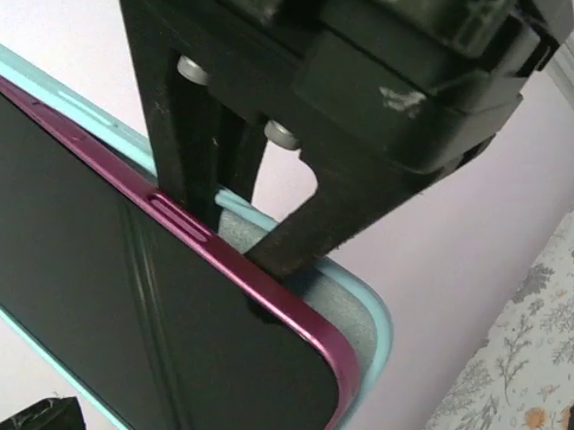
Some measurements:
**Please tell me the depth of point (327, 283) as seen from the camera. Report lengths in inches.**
4.3 inches

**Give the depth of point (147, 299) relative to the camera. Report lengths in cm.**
12.1 centimeters

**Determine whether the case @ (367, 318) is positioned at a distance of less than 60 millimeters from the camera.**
No

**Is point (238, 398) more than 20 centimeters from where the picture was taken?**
No

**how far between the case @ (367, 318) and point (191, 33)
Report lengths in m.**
0.065 meters

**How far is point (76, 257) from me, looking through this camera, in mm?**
130 millimeters

